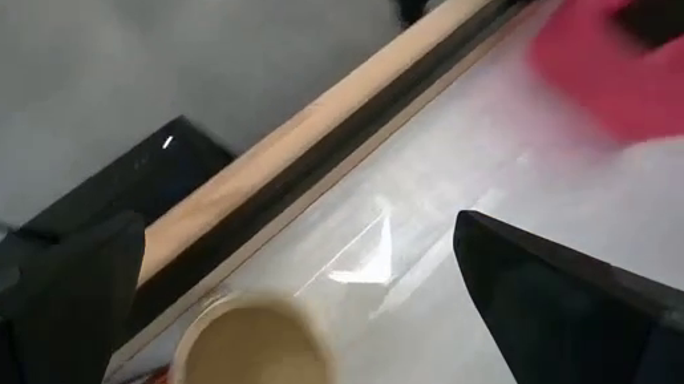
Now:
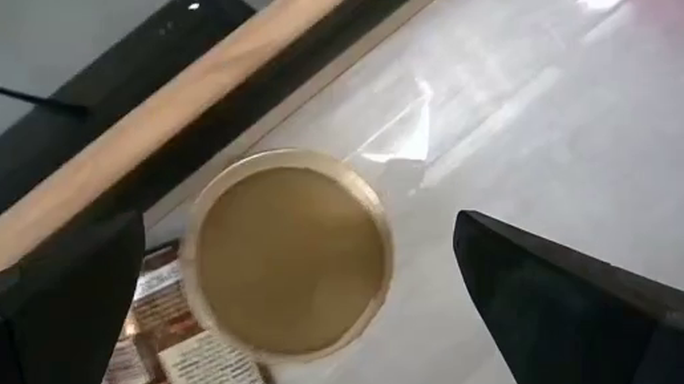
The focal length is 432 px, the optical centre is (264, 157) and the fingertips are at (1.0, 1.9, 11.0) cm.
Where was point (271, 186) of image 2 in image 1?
[238, 328]
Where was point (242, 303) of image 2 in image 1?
out of view
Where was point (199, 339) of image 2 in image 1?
out of view
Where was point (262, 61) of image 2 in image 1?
[234, 206]
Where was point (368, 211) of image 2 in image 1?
[321, 350]
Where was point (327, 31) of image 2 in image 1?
[290, 177]
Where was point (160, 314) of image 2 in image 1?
out of view
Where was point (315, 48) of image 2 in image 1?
[280, 192]
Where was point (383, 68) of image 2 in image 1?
[339, 204]
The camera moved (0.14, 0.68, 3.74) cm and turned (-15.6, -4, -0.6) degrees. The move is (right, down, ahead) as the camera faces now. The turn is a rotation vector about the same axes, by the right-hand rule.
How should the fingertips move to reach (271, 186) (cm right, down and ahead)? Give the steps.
Same point in image 1: (238, 328)
Lens distortion: small, but the point shifts too little to triangulate reliably
Depth by eye ≈ 11.8 cm
Right of the camera = (x − centre x) × depth ÷ focal length = (271 − 264) × 11.8 ÷ 432 = 0.2 cm
Down from the camera = (y − centre y) × depth ÷ focal length = (186 − 157) × 11.8 ÷ 432 = 0.8 cm
From the fingertips = (right, down, depth) − fingertips = (0.2, 0.8, 11.8) − (1.0, 1.9, 11.0) = (-0.8, -1.1, 0.8) cm
Would closing now pinch that exact spot? maybe
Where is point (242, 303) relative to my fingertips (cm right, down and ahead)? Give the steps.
Same point in image 1: out of view, so can't triangulate
Depth by eye ≈ 11.7 cm
Right of the camera = (x − centre x) × depth ÷ focal length = (242 − 264) × 11.7 ÷ 432 = -0.6 cm
Down from the camera = (y − centre y) × depth ÷ focal length = (303 − 157) × 11.7 ÷ 432 = 4.0 cm
From the fingertips = (right, down, depth) − fingertips = (-0.6, 4.0, 11.7) − (1.0, 1.9, 11.0) = (-1.6, 2.1, 0.7) cm
Would closing now pinch that exact spot? no
